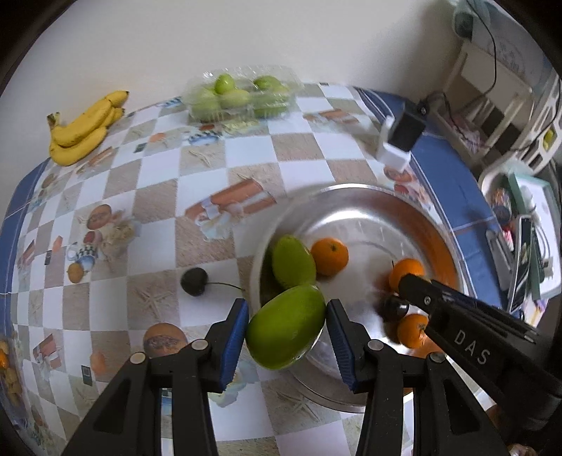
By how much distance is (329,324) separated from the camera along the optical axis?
0.112m

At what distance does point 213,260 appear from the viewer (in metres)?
0.210

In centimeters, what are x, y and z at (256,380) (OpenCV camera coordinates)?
(-2.5, 12.2, 16.9)

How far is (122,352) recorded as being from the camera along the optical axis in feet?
0.527

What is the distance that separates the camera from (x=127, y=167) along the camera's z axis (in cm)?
25.0

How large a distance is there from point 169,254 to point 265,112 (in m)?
0.251

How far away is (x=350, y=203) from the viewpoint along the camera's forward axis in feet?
0.761

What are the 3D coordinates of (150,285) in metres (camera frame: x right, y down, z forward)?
(-0.142, 0.041, 0.194)

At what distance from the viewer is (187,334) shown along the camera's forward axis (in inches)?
7.07

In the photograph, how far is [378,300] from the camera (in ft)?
0.679

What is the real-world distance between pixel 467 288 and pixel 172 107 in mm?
591

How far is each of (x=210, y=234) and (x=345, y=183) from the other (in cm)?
15.4

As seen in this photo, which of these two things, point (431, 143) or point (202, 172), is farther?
point (431, 143)

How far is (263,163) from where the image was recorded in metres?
0.263

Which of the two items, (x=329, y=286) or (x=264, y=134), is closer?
(x=329, y=286)

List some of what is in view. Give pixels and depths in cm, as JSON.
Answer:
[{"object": "green mango", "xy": [285, 327], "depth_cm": 10.1}, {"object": "dark stemmed fruit", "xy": [193, 280], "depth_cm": 18.3}, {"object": "tangerine", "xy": [329, 255], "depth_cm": 19.1}, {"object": "charger block", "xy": [400, 140], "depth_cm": 24.8}, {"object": "checkered tablecloth", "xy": [253, 154], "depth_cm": 26.8}, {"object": "steel bowl", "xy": [355, 196], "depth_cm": 22.8}]

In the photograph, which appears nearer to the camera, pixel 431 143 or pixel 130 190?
pixel 130 190

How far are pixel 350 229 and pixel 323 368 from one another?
14.8 cm
